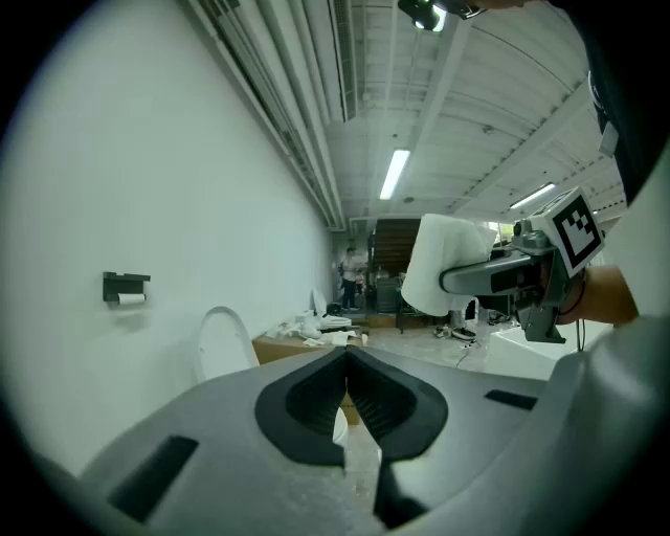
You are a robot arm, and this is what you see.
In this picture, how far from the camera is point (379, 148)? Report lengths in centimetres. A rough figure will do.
roughly 165 centimetres
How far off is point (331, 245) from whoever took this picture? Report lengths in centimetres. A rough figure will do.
roughly 472 centimetres
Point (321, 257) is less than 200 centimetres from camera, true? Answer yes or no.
no
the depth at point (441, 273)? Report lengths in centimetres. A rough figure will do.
roughly 16 centimetres
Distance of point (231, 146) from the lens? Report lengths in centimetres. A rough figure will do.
roughly 82 centimetres
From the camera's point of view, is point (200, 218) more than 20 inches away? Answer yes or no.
yes
